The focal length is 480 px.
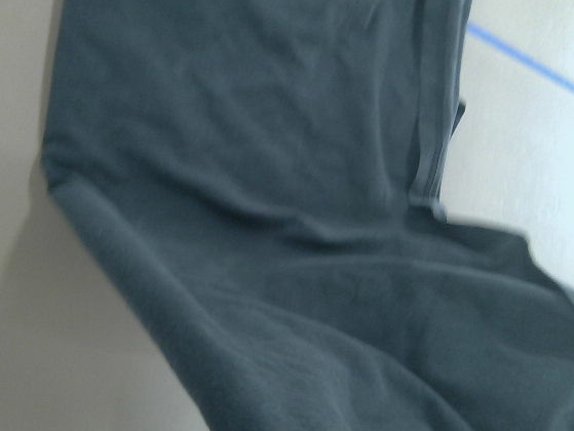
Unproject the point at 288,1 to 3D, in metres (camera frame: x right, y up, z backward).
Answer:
(0.001, 0.161, -0.364)

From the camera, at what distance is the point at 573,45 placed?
0.566m

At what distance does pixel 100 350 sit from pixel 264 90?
0.214 m

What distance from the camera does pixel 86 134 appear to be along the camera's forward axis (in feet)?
0.966

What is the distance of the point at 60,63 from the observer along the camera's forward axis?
0.952ft

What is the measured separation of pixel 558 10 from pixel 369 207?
14.46 inches

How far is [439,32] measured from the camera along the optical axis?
1.391 ft

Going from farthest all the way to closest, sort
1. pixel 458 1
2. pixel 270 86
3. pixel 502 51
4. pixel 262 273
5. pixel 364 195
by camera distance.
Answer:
pixel 502 51, pixel 458 1, pixel 364 195, pixel 270 86, pixel 262 273

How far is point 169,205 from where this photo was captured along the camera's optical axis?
12.47 inches

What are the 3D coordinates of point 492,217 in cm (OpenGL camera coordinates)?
(20.9, -0.2, -49.5)

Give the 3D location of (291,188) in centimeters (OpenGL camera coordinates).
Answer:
(0.3, 2.0, -36.0)

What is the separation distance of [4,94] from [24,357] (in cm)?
15.8

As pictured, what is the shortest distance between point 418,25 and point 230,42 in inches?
7.02

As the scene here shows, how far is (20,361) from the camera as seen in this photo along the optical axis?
0.282 m

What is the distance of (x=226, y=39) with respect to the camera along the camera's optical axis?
34.4 centimetres

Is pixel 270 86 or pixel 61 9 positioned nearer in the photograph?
pixel 61 9

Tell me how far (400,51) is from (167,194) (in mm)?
240

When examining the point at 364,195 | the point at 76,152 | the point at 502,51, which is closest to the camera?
the point at 76,152

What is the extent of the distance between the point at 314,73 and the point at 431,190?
143 mm

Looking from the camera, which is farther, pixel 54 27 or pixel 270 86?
pixel 270 86

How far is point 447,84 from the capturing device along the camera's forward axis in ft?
1.398

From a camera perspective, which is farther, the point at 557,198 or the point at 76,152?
the point at 557,198

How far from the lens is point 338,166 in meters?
0.381
